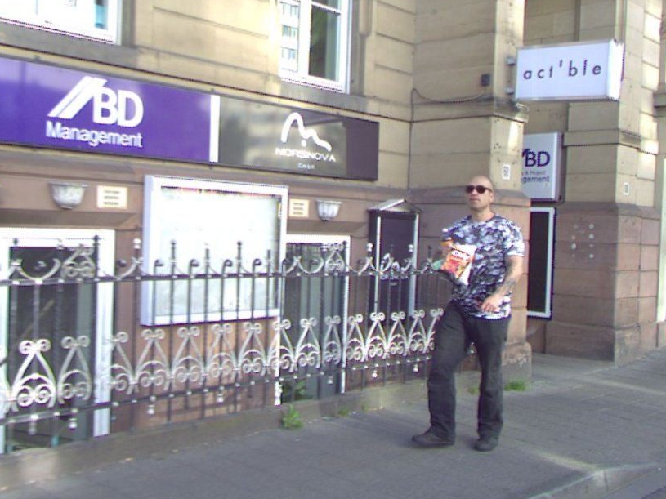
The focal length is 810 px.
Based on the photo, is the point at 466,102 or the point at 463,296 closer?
the point at 463,296

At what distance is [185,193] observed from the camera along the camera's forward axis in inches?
240

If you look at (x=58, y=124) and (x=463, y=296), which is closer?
(x=58, y=124)

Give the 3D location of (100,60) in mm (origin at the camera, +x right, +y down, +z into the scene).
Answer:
(-1648, -1304, 5578)

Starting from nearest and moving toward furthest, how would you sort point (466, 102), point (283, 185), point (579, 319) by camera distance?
1. point (283, 185)
2. point (466, 102)
3. point (579, 319)

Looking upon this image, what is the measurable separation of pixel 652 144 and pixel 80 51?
7909mm

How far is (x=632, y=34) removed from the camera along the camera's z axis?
1044 centimetres

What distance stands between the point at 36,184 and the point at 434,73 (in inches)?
182

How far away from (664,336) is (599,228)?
1866 millimetres

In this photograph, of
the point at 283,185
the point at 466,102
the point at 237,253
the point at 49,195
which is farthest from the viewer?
the point at 466,102

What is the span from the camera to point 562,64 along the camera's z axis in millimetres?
7860

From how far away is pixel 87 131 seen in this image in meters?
5.49

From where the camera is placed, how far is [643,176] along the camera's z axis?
10.9 meters

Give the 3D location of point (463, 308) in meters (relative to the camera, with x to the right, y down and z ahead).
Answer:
(0.84, 0.37, 5.63)

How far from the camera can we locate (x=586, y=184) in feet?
34.9

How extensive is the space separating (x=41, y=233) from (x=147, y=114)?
121cm

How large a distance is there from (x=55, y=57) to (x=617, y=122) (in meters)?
7.32

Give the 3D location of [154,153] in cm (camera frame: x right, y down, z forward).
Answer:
(-134, -70, 596)

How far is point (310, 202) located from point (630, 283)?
4886mm

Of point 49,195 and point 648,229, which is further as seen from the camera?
point 648,229

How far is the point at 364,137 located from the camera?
7942 millimetres

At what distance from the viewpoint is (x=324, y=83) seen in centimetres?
787

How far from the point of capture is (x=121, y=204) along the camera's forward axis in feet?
18.7
